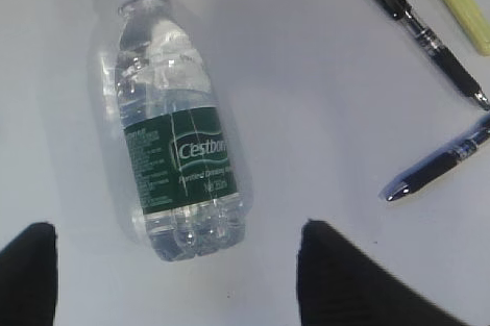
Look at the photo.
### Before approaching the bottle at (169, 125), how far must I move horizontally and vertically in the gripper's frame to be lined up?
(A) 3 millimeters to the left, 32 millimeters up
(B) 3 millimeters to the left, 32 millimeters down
(B) 3 millimeters to the left, 32 millimeters down

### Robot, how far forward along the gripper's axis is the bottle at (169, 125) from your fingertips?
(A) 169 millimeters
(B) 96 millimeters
(A) 169 millimeters

